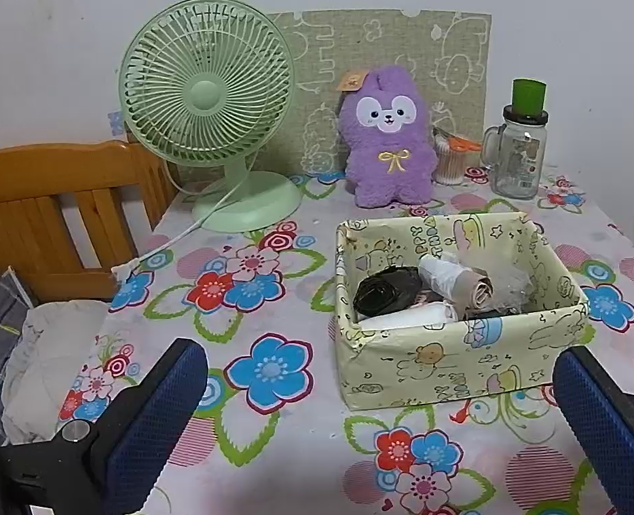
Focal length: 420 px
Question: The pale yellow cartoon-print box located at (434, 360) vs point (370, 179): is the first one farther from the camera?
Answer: No.

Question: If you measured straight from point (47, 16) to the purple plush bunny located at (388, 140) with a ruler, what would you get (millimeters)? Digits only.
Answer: 671

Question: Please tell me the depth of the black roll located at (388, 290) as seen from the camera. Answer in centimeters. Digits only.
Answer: 31.8

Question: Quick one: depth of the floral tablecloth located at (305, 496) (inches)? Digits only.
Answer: 11.0

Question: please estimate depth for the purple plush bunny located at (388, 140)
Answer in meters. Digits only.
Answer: 0.584

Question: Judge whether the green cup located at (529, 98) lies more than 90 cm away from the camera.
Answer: No.

